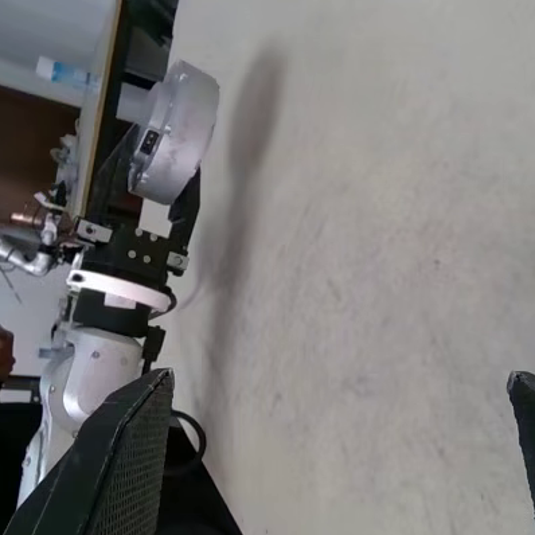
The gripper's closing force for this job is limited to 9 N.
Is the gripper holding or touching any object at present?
No object is visible between the gripper's fingers.
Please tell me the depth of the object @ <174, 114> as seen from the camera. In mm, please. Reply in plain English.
Somewhere near 320 mm.
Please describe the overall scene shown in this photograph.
A pale, lightly marked surface fills most of the view, with a soft dark shadow falling across it. On the left is a white and black robotic arm with a silver, rounded part at its end. Dark gripper fingers with a textured inner face appear at the lower edges of the picture.
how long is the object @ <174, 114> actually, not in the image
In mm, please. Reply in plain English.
Around 87 mm long.
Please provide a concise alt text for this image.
A wrist-camera view of a pale surface with a white and black robotic arm at the left.
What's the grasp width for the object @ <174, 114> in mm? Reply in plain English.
Looks like 41 mm.
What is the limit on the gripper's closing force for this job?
The closing force is limited to 9 N.
